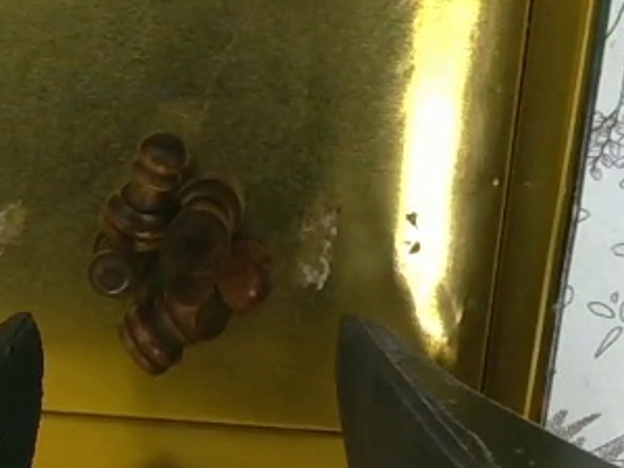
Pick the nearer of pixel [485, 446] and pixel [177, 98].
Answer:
Pixel [485, 446]
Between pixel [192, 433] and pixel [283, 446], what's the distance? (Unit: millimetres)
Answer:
Around 24 millimetres
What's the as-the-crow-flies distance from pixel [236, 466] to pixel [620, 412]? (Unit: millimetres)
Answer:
Around 98 millimetres
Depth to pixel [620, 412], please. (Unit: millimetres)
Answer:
Around 236 millimetres
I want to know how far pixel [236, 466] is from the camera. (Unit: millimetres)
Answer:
Around 212 millimetres
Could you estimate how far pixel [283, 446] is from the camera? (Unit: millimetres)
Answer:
Around 230 millimetres
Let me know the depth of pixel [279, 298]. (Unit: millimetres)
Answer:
Around 221 millimetres
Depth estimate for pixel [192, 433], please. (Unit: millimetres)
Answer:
Around 230 millimetres
